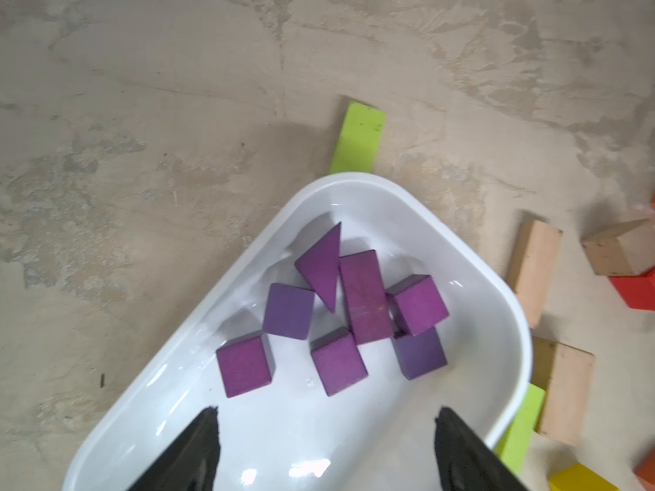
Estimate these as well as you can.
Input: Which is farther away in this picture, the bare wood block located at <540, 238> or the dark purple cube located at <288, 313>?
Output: the bare wood block
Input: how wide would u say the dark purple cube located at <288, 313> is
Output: 1.2 inches
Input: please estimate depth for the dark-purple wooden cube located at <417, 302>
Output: 7.8 inches
